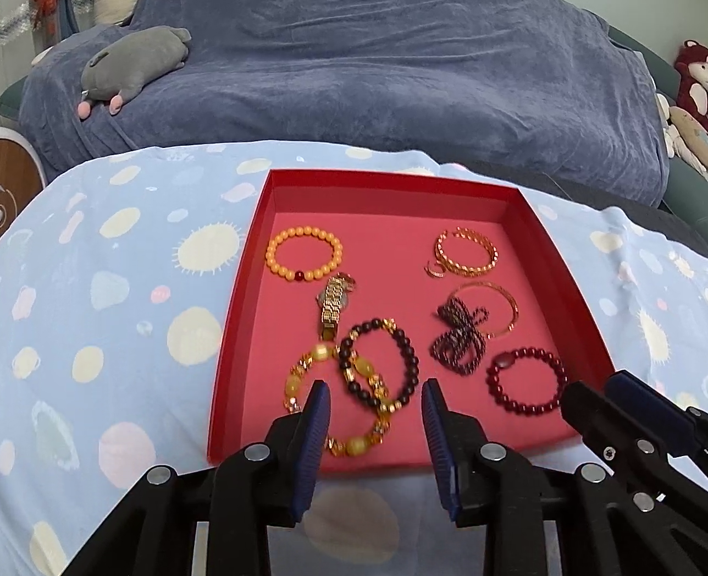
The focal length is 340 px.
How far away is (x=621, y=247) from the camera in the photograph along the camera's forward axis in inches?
12.41

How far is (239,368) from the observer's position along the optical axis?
0.194 meters

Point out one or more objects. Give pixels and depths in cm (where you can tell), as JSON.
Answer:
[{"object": "dark red bead bracelet", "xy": [524, 388]}, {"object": "gold chain bracelet", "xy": [465, 253]}, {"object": "pale blue spotted cloth", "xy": [71, 328]}, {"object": "small hoop earring", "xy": [433, 270]}, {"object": "red tray", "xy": [242, 295], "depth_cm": 20.6}, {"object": "orange bead bracelet", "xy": [304, 258]}]

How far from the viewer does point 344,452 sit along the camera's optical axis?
178mm

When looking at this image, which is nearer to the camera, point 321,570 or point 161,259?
point 321,570

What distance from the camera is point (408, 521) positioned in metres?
0.154

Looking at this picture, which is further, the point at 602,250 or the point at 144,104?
the point at 144,104

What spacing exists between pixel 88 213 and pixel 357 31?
102.2 cm

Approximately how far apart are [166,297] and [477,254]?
273 mm

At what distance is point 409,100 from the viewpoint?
2.459 feet

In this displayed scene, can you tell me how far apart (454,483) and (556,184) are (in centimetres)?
49.7

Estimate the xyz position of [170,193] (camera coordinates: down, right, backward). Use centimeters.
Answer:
(-10.9, -21.2, -33.9)

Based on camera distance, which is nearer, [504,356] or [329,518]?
[329,518]

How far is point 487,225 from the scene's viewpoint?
32.5 centimetres

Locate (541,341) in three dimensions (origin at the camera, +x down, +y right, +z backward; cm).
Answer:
(4.2, 14.8, -23.7)

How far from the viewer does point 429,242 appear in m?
0.302

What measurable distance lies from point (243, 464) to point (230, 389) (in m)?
0.111

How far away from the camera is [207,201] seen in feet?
1.078
